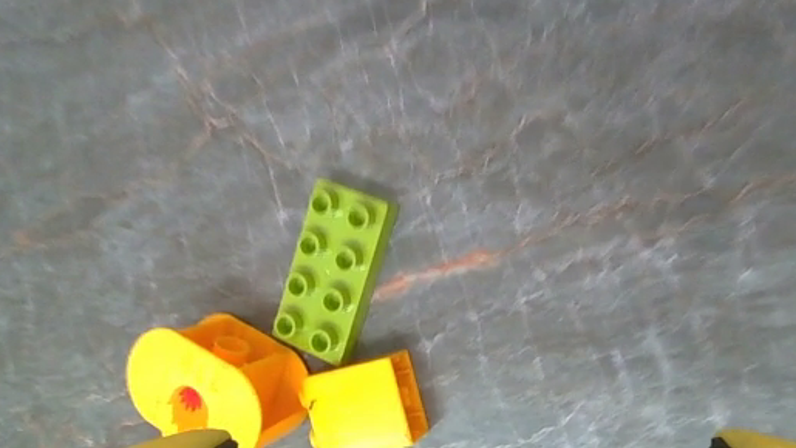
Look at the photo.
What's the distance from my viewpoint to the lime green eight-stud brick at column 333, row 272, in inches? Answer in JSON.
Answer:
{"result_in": 8.8}
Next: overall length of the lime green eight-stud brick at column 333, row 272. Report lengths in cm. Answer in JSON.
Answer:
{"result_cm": 6.3}
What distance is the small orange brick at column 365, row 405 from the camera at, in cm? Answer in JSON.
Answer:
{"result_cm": 21.3}
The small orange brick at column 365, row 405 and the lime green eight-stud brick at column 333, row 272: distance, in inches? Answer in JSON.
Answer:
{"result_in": 1.9}
